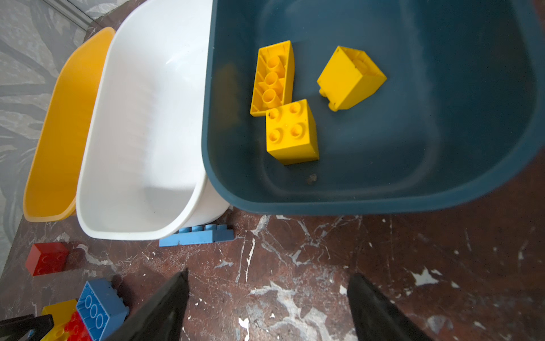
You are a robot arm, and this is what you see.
### Counting objects from the left edge of the photo, would the yellow brick near 350,78 be counted before the blue brick near 101,308?
no

### Relative to the blue brick near 101,308, does the yellow brick near 350,78 belong to the background or the foreground of the shot?
the foreground

### Is the list [the yellow brick near 350,78, the blue brick near 101,308] already sorted by image x from smallest to largest, with x growing rightward?
no

### A gripper starting at the camera moves straight at a fixed speed. Which of the blue brick near 101,308 or the yellow brick near 350,78 takes more time to reach?
the blue brick

